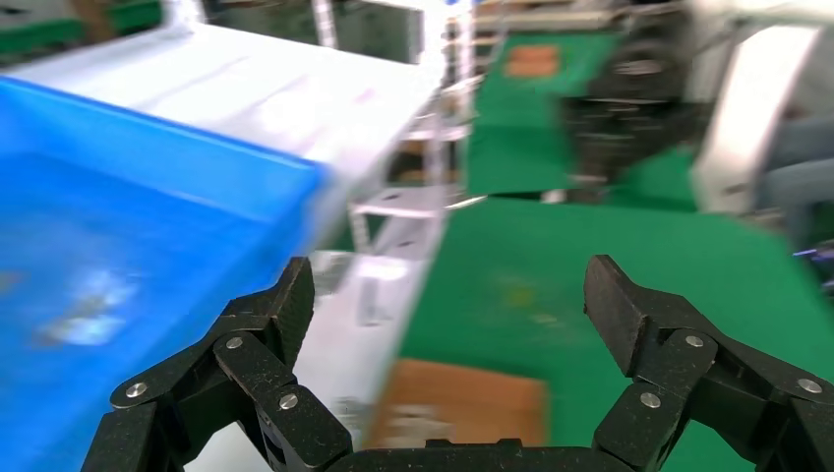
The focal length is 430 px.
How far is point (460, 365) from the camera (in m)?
0.57
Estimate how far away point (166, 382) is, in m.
0.10
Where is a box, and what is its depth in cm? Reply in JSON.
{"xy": [473, 403], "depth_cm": 52.5}
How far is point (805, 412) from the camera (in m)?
0.09
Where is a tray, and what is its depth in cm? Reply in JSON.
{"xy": [118, 285], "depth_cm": 33.3}
